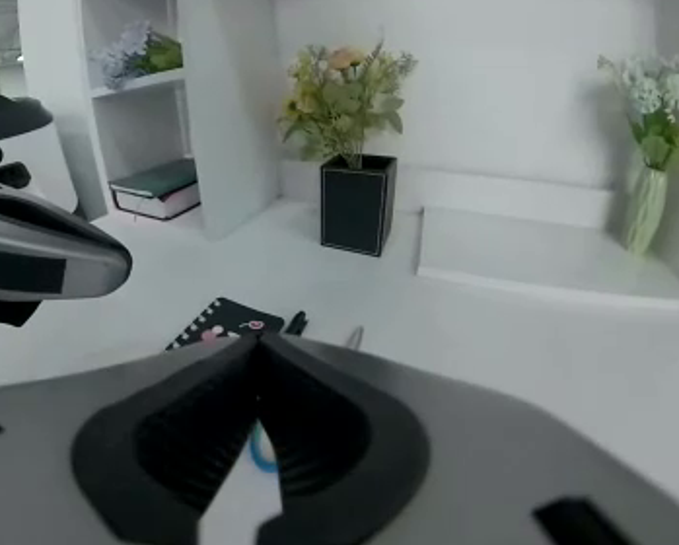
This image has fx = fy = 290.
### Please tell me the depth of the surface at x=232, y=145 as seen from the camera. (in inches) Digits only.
15.8

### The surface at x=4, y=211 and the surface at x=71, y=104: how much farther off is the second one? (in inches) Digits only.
22.2

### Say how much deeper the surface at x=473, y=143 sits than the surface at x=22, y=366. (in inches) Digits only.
11.1

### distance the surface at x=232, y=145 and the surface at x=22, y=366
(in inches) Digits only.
15.7

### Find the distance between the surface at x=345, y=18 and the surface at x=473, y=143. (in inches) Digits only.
12.1

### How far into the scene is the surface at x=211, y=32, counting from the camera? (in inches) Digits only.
11.1

